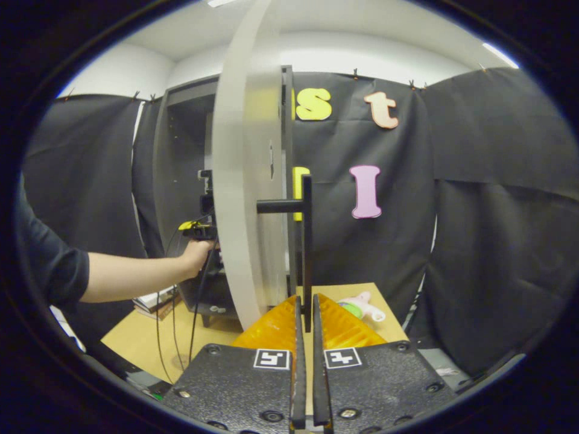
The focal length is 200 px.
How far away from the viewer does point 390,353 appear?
53mm

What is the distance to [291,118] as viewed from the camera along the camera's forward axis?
41.9cm

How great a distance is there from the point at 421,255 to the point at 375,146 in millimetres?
841

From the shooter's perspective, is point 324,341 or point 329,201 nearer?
point 324,341

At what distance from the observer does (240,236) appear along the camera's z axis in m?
0.10

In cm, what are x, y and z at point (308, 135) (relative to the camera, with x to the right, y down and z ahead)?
(10.4, -53.6, 103.6)

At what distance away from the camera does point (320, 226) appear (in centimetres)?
108.5

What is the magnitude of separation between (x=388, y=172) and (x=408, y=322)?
135.0 cm

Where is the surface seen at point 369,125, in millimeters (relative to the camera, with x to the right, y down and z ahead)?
(479, -643, 997)

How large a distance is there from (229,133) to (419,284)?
1471 millimetres

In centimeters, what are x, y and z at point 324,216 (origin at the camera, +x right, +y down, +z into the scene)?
(19.5, -0.2, 107.9)

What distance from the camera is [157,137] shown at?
45.2 centimetres

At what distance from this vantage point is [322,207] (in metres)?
1.07

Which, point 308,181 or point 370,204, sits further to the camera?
point 370,204

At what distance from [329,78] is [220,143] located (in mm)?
1393

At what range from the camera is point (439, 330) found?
29.89 inches

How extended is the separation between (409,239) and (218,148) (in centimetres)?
123.2

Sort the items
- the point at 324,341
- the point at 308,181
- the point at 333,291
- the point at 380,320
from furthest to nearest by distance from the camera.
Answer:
the point at 333,291
the point at 380,320
the point at 308,181
the point at 324,341

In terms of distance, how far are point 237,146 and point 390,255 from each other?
1210 mm

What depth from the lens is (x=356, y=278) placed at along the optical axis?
1109 millimetres

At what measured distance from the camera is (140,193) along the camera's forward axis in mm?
1235

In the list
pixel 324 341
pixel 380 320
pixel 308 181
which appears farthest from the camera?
pixel 380 320

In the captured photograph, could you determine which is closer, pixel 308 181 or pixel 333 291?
pixel 308 181
